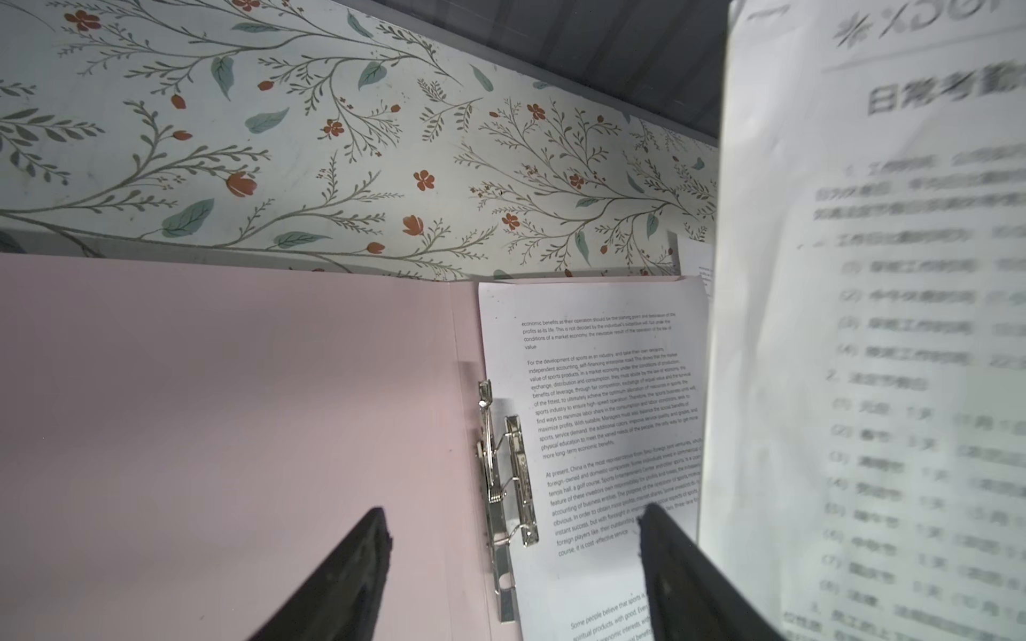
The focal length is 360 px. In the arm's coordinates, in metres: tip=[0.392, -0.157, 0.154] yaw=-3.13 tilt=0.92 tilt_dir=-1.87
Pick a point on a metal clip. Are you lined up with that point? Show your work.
Metal clip: at (494, 477)
Where the gripper would land if it went straight down: (422, 502)
Gap right in the picture ≈ 0.042 m
Gap up in the picture ≈ 0.013 m
Picture right, in the arm's axes = (cos(yaw), sin(yaw)) = (cos(-3.13), sin(-3.13)) = (-1.000, -0.012)
Picture up, in the arm's axes = (-sin(yaw), cos(yaw)) = (0.012, -1.000)
Move = gap right × picture right + gap up × picture up = 0.042 × (-1.000, -0.012) + 0.013 × (0.012, -1.000) = (-0.042, -0.014) m
New position = tip + move = (0.392, -0.157) + (-0.042, -0.014) = (0.350, -0.171) m
Length of the move = √((-0.042)² + (-0.014)²) = 0.044 m
Lined up (within 0.02 m)? 0.044 ≥ 0.02, so no
